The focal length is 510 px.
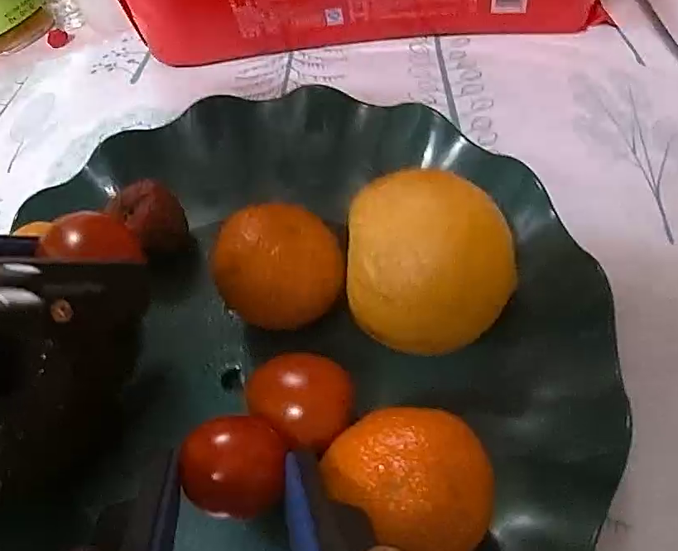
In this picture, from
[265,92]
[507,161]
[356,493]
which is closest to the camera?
[356,493]

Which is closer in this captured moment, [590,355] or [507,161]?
[590,355]

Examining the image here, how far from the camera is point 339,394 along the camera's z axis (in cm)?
13.1

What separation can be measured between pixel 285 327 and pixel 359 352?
0.083 ft

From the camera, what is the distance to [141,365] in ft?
0.536

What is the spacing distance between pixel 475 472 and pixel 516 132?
165 millimetres

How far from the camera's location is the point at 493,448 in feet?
0.444

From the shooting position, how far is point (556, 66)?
0.247 m

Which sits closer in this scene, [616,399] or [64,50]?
[616,399]

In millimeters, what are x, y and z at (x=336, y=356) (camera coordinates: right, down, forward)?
(-1, 26, 158)

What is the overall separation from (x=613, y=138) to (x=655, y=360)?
11.2 cm

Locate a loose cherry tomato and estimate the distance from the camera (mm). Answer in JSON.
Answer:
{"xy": [297, 398], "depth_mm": 129}

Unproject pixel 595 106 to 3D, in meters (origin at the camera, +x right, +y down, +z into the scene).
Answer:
(0.135, -0.088, 0.227)

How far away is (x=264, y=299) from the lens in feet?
0.476

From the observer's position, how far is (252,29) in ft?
0.832

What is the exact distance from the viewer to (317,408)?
0.419 ft

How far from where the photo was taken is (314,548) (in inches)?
3.24

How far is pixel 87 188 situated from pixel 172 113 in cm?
7.8
